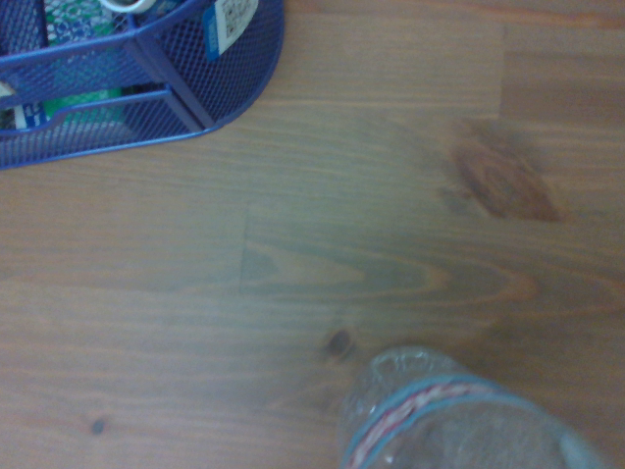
Which object, point [104, 170] or point [17, 63], has more distance to the camera?
1: point [17, 63]
2: point [104, 170]

2

For this image, determine the depth of point [470, 301].
1: 269 millimeters
2: 442 millimeters

1

What's the camera's distance to point [282, 143]?
1: 587 millimeters
2: 278 millimeters

2

I'd like the distance from the camera to point [338, 75].
1: 280 millimeters
2: 543 millimeters

1

How far into the scene is point [32, 292], counting from the camera?
1: 276 millimeters
2: 449 millimeters

1

Find the distance between point [274, 48] and the camera.
1: 119 millimeters
2: 267 millimeters
3: 179 millimeters
4: 80 millimeters

2

Any idea how far point [470, 301] is from point [274, 48]?
1: 144 millimeters
2: 67 millimeters

1

